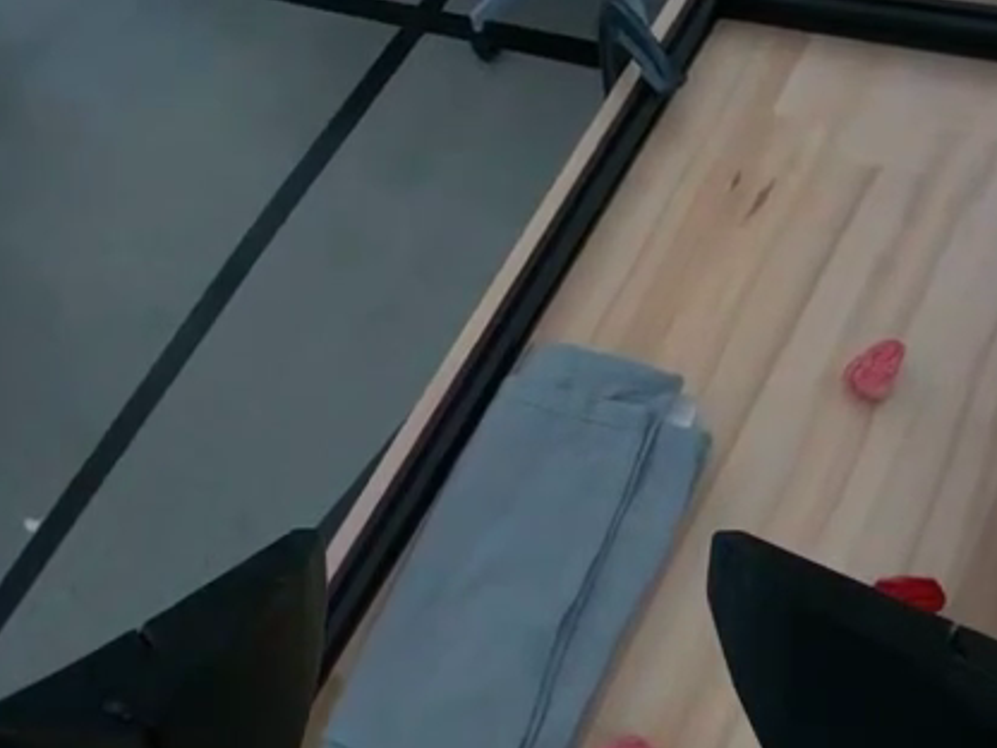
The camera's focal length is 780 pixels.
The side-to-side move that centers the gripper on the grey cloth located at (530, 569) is 3 centimeters right.
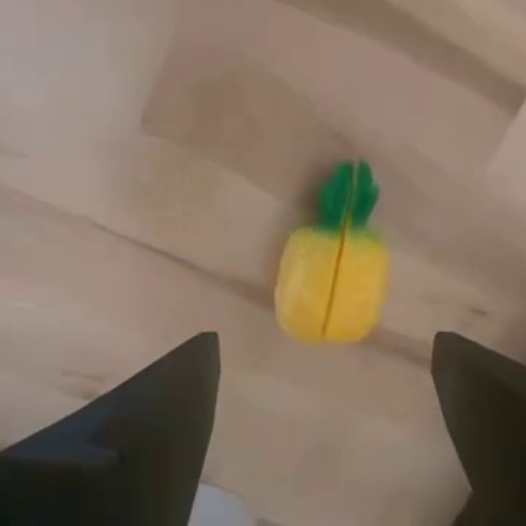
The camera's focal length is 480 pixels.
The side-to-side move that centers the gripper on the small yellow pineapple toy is 1 centimeter right.
